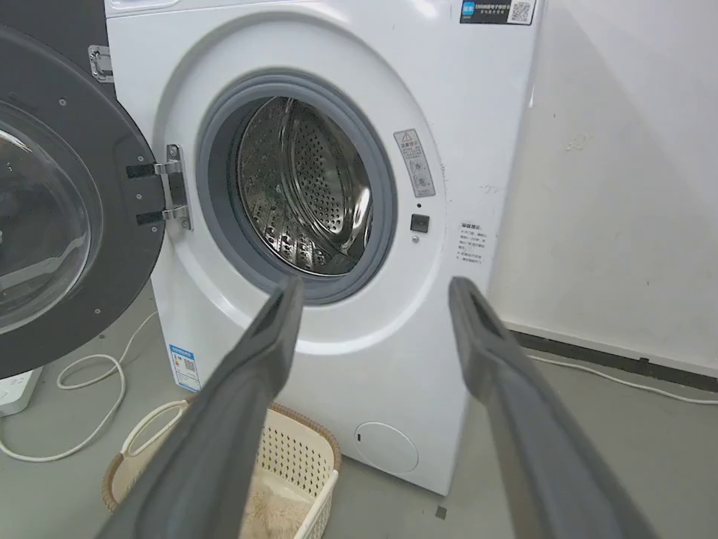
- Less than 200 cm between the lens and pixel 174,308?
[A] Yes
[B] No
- [A] Yes
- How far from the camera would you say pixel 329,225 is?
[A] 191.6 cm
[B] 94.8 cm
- [B] 94.8 cm
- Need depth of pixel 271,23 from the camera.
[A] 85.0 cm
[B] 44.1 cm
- [B] 44.1 cm
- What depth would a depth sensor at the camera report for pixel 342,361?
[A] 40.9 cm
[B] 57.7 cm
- [B] 57.7 cm
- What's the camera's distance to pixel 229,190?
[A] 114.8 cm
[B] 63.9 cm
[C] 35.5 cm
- [B] 63.9 cm
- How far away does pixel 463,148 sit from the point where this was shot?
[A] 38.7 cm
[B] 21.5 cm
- [A] 38.7 cm
